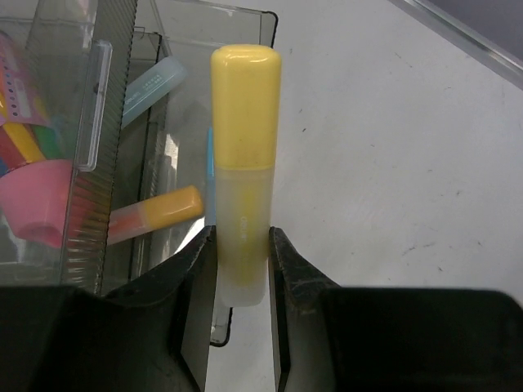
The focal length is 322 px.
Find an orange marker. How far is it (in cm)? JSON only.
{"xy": [159, 211], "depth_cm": 23.4}
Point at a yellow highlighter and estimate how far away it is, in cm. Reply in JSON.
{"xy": [243, 164], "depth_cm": 11.7}
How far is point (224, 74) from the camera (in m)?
0.101
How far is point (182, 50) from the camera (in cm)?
30.8
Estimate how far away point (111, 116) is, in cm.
19.7
